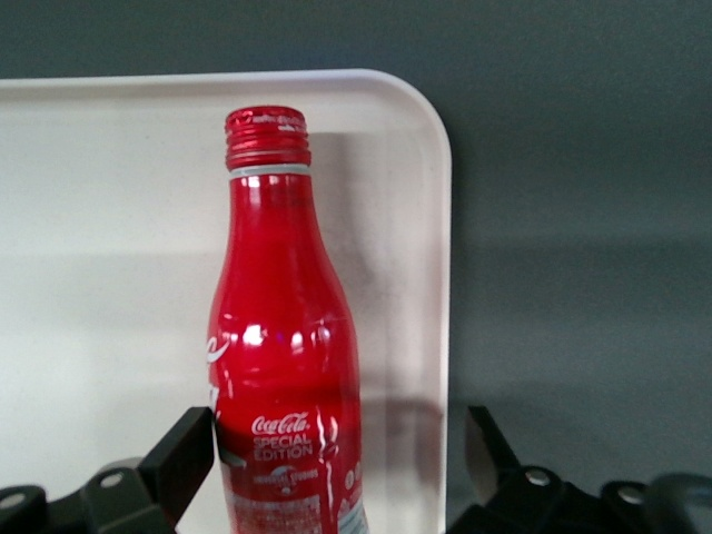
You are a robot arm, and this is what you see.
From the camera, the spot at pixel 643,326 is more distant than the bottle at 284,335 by 5 centimetres.
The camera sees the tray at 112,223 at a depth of 18 centimetres.
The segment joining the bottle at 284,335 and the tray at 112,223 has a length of 11 centimetres.
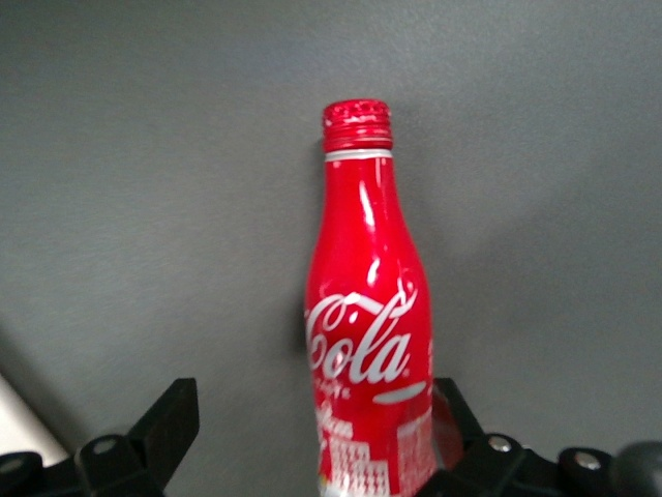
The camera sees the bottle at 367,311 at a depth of 14 centimetres.
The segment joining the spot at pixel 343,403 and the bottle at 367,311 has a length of 4 centimetres.
